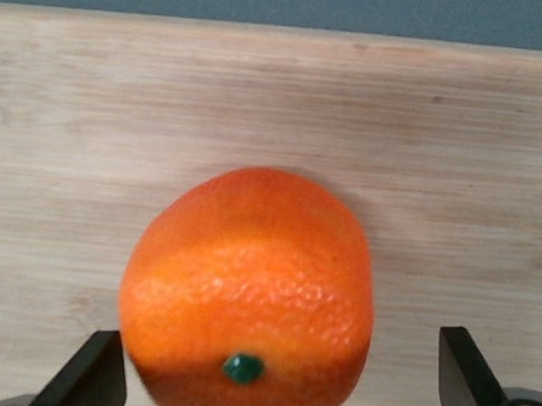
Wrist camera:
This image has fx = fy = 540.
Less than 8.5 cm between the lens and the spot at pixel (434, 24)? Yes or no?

no

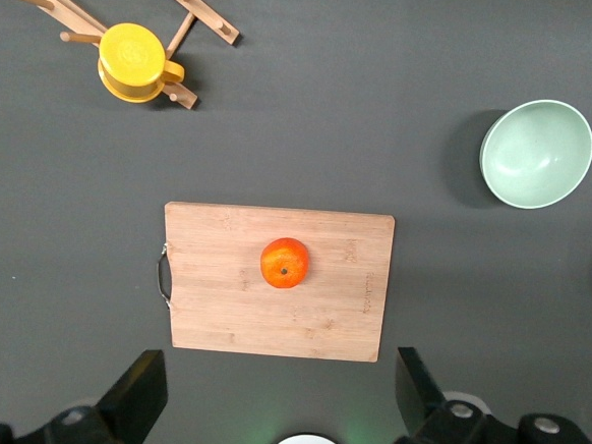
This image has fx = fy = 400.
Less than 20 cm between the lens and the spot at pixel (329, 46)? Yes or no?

no

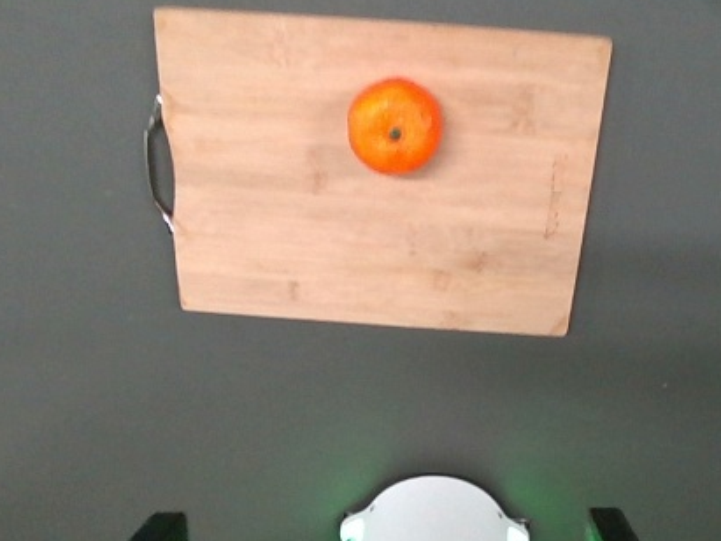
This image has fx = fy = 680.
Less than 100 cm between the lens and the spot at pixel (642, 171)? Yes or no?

yes

